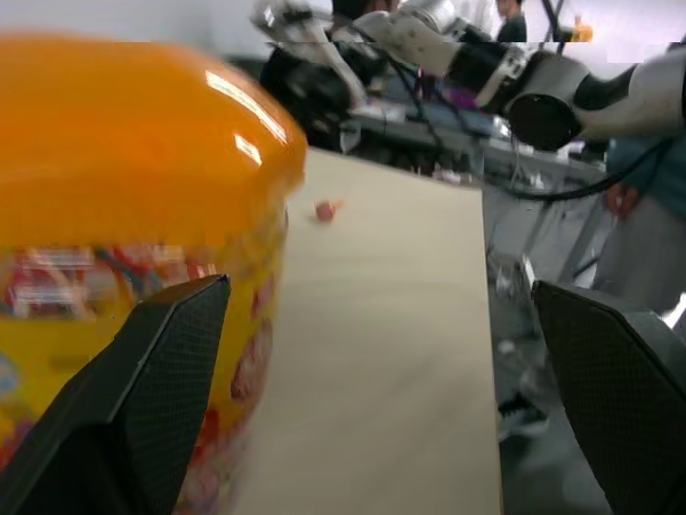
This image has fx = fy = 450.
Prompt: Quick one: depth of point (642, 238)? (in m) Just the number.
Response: 0.921

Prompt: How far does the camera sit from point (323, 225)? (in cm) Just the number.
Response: 55.6

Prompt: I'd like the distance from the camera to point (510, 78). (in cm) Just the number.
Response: 38.8

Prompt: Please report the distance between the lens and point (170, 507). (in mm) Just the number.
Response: 70

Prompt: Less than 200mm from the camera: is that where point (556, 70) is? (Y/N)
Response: N.

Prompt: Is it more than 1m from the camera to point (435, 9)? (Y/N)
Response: N.

